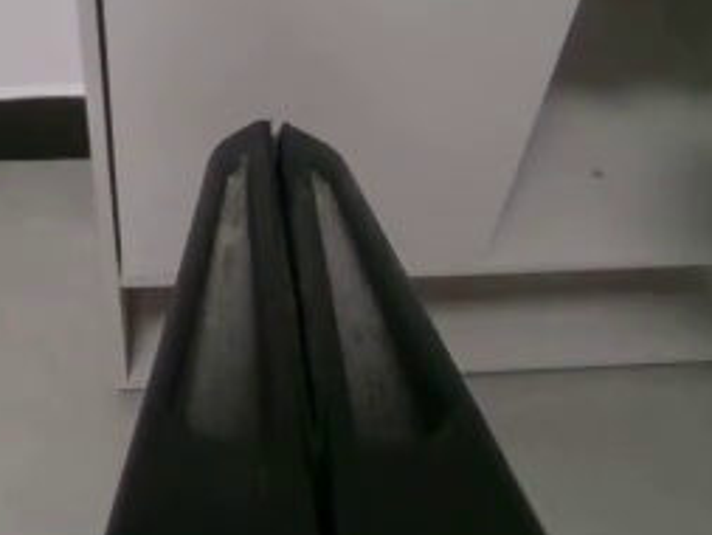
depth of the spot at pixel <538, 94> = 22.9 in.
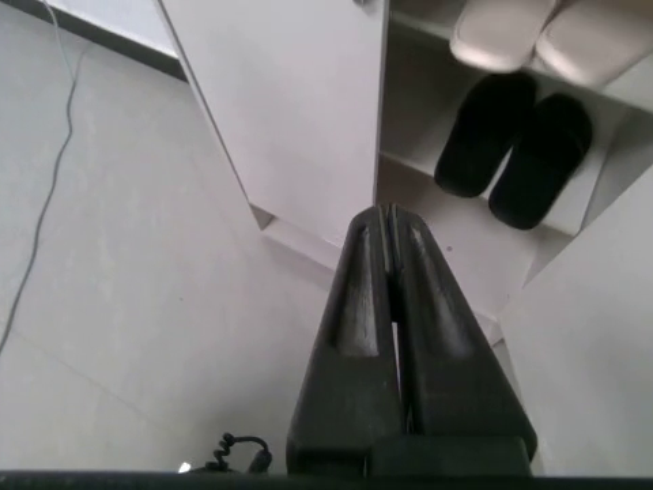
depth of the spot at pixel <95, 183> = 47.7 in.
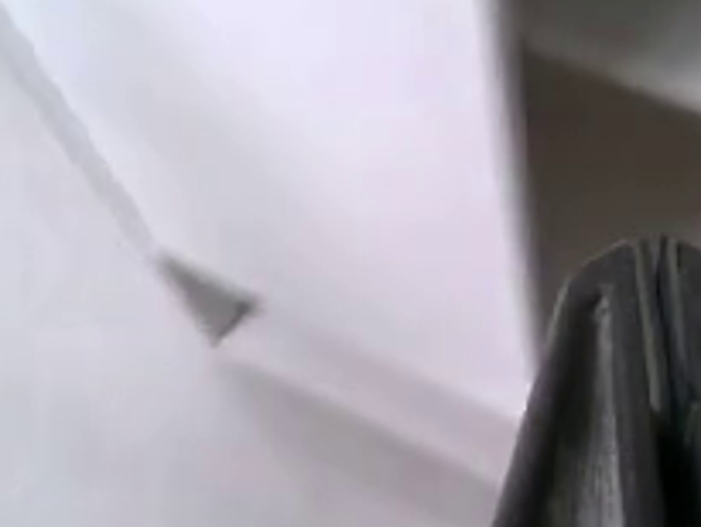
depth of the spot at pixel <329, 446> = 33.0 in.
